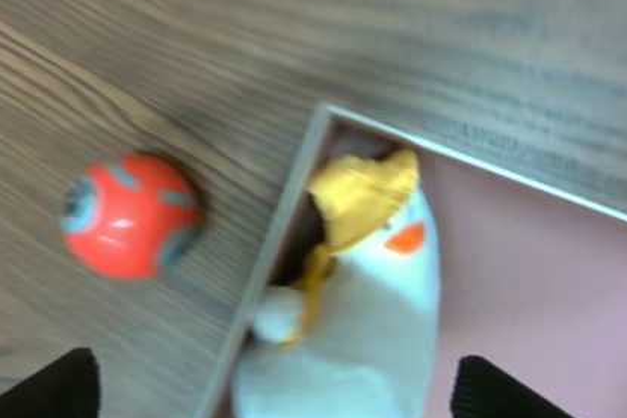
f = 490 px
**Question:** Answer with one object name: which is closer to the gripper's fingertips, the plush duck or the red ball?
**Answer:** plush duck

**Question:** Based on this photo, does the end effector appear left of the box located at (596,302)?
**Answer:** Yep

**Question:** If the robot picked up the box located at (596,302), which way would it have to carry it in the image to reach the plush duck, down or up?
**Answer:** down

